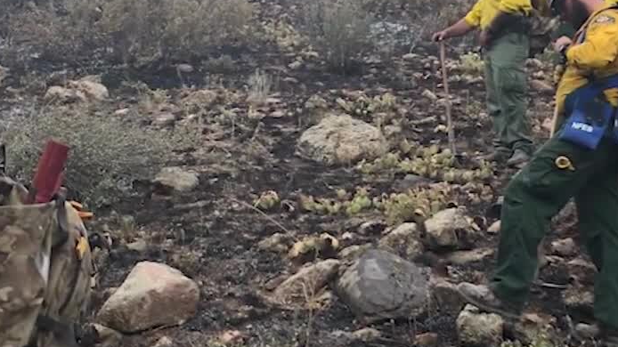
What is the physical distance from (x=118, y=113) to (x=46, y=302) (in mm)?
4719

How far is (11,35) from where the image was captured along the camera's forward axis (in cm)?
852

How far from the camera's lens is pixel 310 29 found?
8.78 metres

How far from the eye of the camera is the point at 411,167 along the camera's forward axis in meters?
5.75

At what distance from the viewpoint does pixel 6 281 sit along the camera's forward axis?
1.81 metres

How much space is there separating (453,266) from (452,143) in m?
1.74

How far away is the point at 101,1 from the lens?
8726 millimetres

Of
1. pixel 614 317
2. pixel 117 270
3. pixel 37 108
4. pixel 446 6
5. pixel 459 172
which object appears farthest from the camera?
pixel 446 6

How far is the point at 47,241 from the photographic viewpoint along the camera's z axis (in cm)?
189

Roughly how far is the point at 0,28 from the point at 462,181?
536 cm

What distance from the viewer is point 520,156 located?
5.86m

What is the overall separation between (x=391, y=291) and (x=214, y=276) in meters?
1.00

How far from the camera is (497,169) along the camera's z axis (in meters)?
5.89

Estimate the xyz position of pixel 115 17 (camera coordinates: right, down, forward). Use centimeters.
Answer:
(-189, -152, 819)

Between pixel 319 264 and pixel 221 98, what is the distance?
10.4ft

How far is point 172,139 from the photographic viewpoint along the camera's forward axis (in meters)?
5.99

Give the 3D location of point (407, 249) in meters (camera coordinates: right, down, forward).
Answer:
(0.52, 0.40, 4.57)

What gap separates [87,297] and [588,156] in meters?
2.51

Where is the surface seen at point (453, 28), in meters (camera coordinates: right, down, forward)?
(1.07, -1.08, 6.33)

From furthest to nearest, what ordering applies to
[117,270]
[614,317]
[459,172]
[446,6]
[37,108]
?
[446,6], [37,108], [459,172], [117,270], [614,317]

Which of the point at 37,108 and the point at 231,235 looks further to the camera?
the point at 37,108

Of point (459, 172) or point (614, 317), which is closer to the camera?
point (614, 317)
